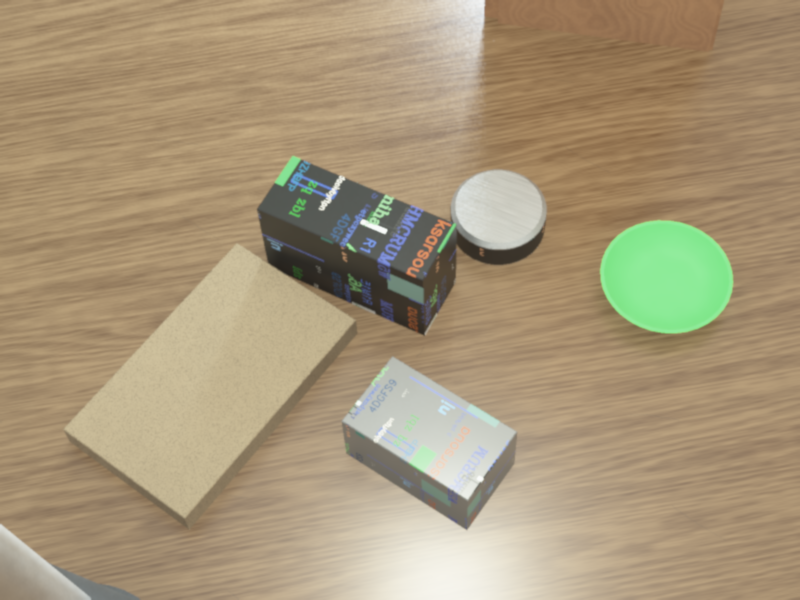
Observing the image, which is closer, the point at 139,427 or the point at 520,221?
the point at 139,427

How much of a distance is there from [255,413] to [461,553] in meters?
0.205

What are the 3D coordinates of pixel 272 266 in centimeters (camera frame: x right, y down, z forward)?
(-11.2, -2.9, 128.2)

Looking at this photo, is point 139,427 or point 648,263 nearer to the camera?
point 139,427

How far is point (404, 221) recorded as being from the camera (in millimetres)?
1218

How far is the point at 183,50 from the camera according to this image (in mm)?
1440

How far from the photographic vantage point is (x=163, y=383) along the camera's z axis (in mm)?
1227

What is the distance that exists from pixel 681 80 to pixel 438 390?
436 mm

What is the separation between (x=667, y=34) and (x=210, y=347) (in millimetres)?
540

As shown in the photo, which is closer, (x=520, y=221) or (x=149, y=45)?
(x=520, y=221)

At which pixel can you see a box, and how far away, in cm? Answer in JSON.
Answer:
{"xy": [359, 244], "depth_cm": 120.8}

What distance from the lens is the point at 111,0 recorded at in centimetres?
147.5

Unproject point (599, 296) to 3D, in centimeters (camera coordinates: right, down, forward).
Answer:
(17.5, -0.3, 128.6)

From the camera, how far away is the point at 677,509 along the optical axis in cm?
118.4

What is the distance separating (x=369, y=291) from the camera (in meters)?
1.252

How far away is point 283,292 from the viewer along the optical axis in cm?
126.8

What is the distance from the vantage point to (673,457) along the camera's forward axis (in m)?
1.207

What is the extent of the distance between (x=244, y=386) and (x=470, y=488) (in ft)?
0.719
